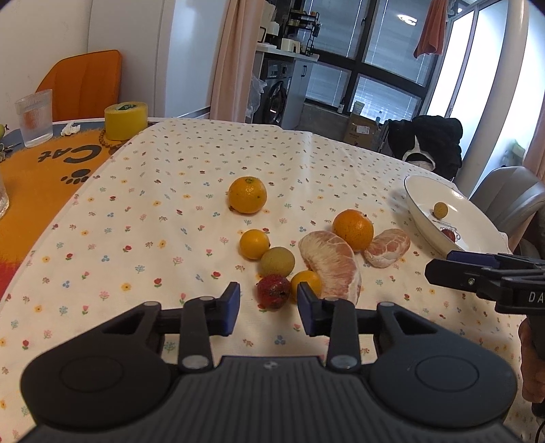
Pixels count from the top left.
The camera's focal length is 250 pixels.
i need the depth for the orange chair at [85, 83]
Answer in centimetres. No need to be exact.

It's about 67 cm away.

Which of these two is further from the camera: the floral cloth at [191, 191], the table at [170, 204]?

The floral cloth is more distant.

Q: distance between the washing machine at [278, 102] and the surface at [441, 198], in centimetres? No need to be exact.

About 174 cm, straight-line.

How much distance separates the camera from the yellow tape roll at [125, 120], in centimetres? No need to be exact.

Around 34 cm.

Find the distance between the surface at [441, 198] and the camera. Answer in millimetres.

The surface at [441, 198] sits about 366 mm away.

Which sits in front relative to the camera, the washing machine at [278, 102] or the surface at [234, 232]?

The surface at [234, 232] is nearer the lens.

